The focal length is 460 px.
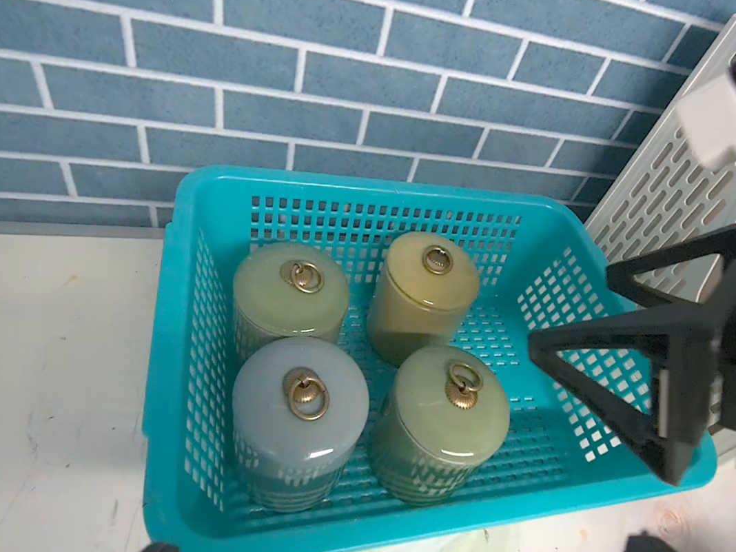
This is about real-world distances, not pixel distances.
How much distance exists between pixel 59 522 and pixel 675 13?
59.4cm

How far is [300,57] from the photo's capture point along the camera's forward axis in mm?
381

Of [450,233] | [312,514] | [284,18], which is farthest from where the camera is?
[450,233]

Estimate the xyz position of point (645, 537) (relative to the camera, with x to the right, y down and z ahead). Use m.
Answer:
(0.053, 0.047, 0.083)

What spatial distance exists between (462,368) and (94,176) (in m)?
0.358

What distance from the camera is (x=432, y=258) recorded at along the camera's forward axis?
0.361 meters

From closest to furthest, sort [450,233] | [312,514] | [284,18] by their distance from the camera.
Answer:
1. [312,514]
2. [284,18]
3. [450,233]

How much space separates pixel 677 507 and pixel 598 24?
1.313ft

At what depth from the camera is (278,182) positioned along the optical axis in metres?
0.369

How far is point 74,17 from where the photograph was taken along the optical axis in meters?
0.339

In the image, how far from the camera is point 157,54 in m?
0.365

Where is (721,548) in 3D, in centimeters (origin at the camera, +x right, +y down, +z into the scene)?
(30.0, 21.5, 36.5)

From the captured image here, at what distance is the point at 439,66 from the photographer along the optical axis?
1.319 ft

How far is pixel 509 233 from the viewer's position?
0.445 metres

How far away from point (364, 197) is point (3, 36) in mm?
269

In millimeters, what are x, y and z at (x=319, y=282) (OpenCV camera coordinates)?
(-33, 5, 325)

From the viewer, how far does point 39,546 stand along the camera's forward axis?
0.285 m

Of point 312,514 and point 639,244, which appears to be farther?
point 639,244

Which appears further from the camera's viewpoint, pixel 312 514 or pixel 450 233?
pixel 450 233

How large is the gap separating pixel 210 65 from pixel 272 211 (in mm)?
115

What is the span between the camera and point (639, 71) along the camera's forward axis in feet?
1.420

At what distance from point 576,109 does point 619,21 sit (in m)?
0.081

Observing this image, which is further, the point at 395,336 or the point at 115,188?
the point at 115,188
